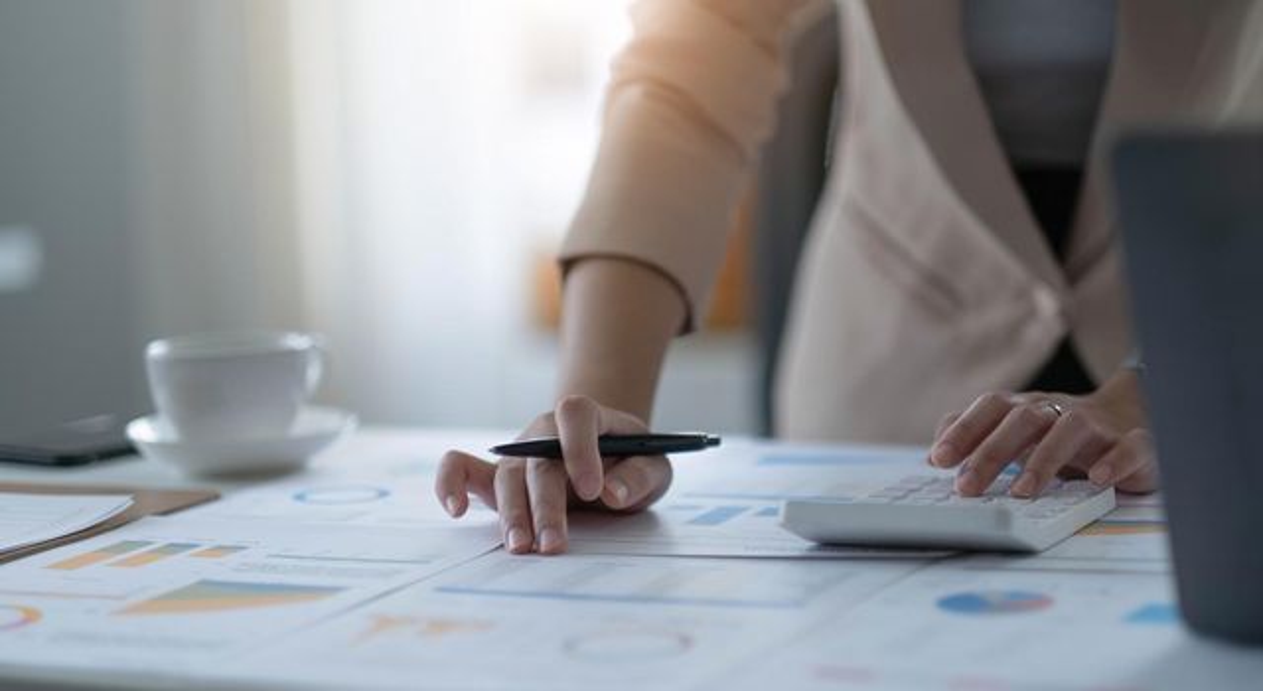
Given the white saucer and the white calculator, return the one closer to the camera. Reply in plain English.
The white calculator, by the look of it.
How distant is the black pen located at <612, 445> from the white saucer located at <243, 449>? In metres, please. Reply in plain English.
They're about 0.32 metres apart.
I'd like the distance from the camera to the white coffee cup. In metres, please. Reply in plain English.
Close to 1.92 metres.
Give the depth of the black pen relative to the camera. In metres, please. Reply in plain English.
1.71 metres, roughly.
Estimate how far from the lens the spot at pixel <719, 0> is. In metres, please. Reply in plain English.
Its depth is about 2.12 metres.
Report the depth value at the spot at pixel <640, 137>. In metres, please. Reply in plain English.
I'd estimate 2.07 metres.
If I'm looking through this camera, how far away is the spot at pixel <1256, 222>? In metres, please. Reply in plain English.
Maybe 1.29 metres.
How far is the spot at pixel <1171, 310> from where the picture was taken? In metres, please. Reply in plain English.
About 1.32 metres from the camera.
